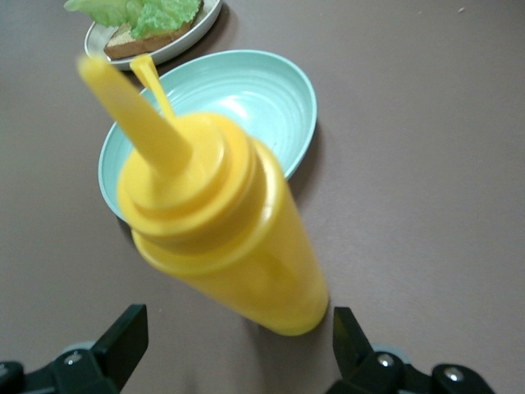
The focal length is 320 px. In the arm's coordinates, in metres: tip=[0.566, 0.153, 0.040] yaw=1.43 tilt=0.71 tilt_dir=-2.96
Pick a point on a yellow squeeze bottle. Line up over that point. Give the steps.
Yellow squeeze bottle: at (208, 208)
Going straight down, the gripper lands at: (243, 313)
Gap right in the image: about 0.026 m, ignoring height (the point only appears left of the landing spot because of the viewpoint)
Gap up in the image: about 0.002 m
Image right, in the arm's axes = (cos(yaw), sin(yaw)) = (cos(1.43), sin(1.43)) = (0.140, 0.990)
Image up, in the arm's axes = (-sin(yaw), cos(yaw)) = (-0.990, 0.140)
Move = gap right * image right + gap up * image up = 0.026 * (0.140, 0.990) + 0.002 * (-0.990, 0.140) = (0.002, 0.026) m
Goal = tip + move = (0.566, 0.153) + (0.002, 0.026) = (0.568, 0.179) m
Length of the move = sqrt(0.002^2 + 0.026^2) = 0.026 m
Lined up before moving (within 0.02 m)? 0.026 >= 0.02, so no
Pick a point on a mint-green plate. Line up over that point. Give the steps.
Mint-green plate: at (256, 88)
Going straight down, the gripper lands at: (243, 313)
Gap right in the image: about -0.003 m
Gap up in the image: about 0.215 m
Image right, in the arm's axes = (cos(yaw), sin(yaw)) = (cos(1.43), sin(1.43)) = (0.140, 0.990)
Image up, in the arm's axes = (-sin(yaw), cos(yaw)) = (-0.990, 0.140)
Move = gap right * image right + gap up * image up = -0.003 * (0.140, 0.990) + 0.215 * (-0.990, 0.140) = (-0.213, 0.027) m
Goal = tip + move = (0.566, 0.153) + (-0.213, 0.027) = (0.353, 0.180) m
Length of the move = sqrt((-0.213)^2 + 0.027^2) = 0.215 m
Lined up before moving (within 0.02 m)? 0.215 >= 0.02, so no
